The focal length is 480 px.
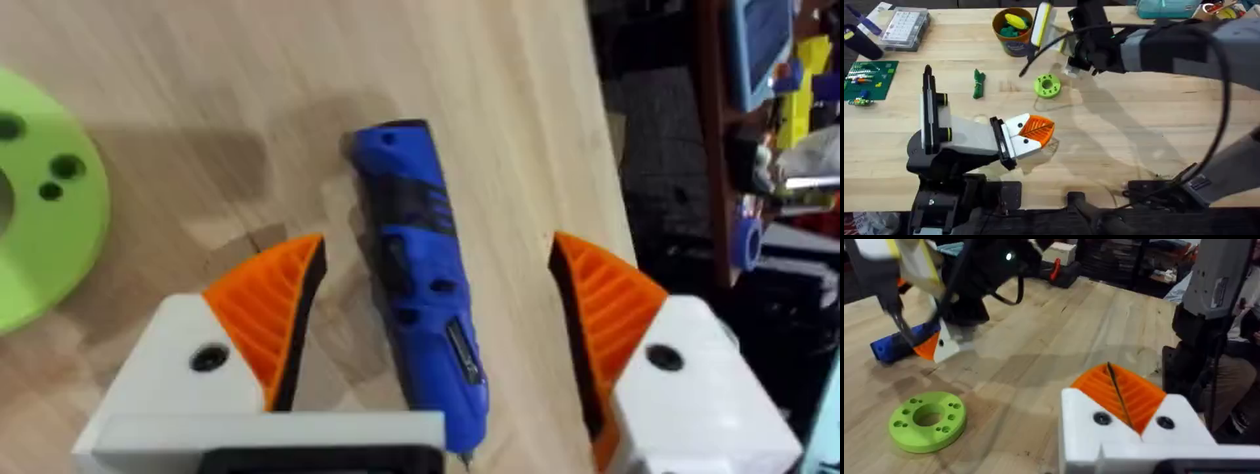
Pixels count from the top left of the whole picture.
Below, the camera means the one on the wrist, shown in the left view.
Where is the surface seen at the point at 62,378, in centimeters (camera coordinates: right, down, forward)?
(-13.8, 5.6, 18.2)

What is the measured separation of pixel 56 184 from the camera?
6.17 inches

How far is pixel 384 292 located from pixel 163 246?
4.75 inches

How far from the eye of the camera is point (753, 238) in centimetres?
106.0

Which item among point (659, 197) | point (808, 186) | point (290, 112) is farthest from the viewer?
point (659, 197)

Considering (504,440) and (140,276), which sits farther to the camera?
(504,440)

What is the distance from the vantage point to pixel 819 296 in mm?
1882

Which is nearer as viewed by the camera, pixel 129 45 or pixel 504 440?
pixel 129 45

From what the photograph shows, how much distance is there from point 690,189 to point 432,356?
2.661m

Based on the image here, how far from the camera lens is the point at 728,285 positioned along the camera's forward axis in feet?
3.448

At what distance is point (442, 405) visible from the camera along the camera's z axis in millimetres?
274

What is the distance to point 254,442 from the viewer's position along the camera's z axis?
3.70 inches

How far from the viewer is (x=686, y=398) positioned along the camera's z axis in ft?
0.352

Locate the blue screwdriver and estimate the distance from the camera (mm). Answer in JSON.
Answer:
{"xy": [420, 310], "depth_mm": 255}

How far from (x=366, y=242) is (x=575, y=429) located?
1.003ft

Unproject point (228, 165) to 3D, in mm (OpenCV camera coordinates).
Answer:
(-87, -29, 212)

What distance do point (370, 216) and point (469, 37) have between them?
13.1 cm

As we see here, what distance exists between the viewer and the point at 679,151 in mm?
2430
